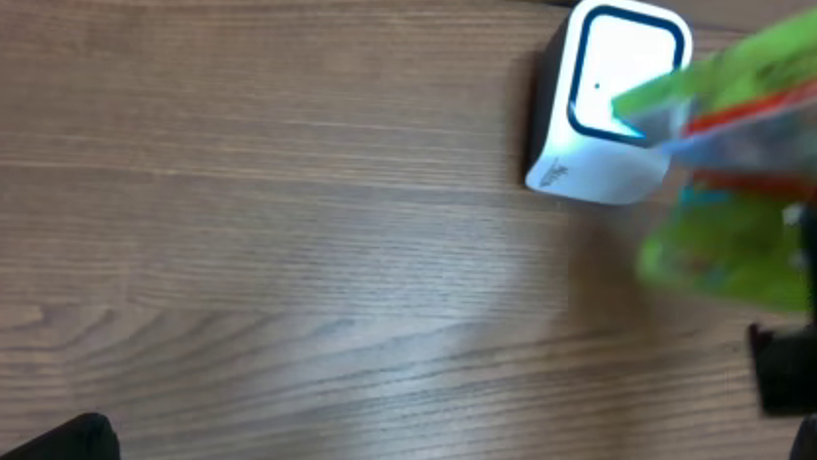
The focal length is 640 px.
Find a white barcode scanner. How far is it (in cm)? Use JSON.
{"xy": [620, 46], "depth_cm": 41.6}
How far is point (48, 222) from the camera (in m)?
0.395
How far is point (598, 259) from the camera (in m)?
0.467
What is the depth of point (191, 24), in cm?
44.5
